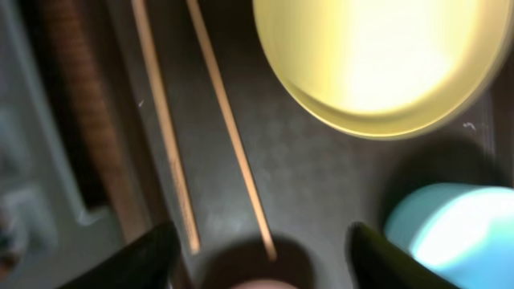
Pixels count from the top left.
To bring the fingertips to the yellow plate at (384, 63), the gripper must move 9.2 centimeters to the right, 4.2 centimeters up and 12.5 centimeters forward.
To line the gripper up with the chopstick at (145, 24), it should move 7.3 centimeters to the left and 6.8 centimeters up.
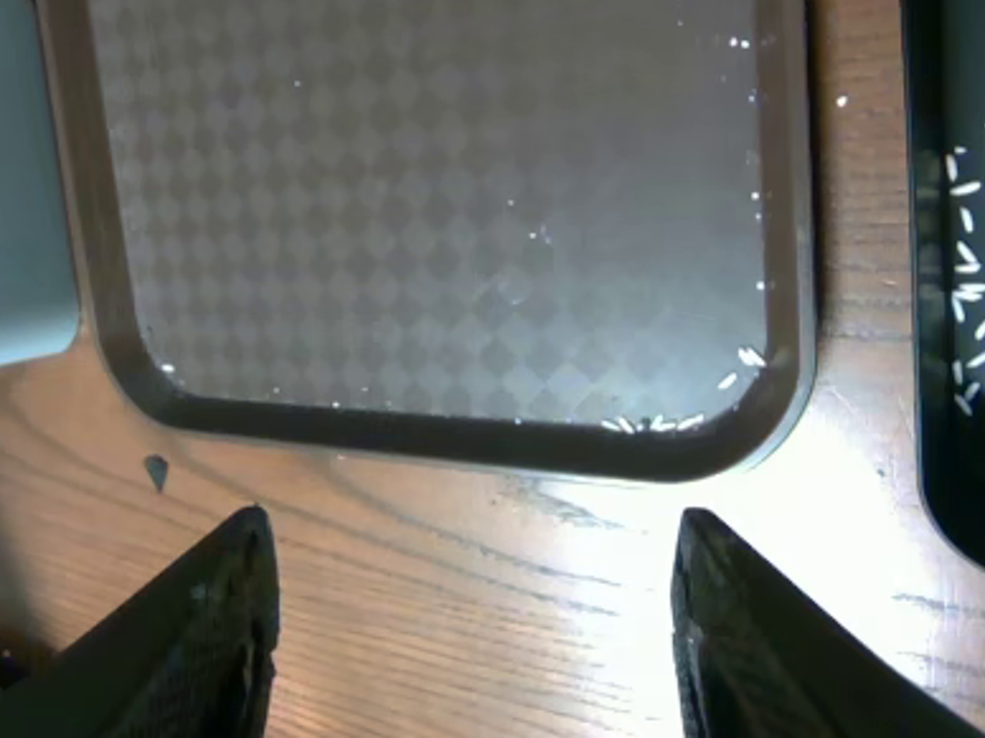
To bring the fingertips to the brown tray at (425, 41), the gripper must move 1.5 centimeters to the left, 2.8 centimeters up and 21.5 centimeters forward.
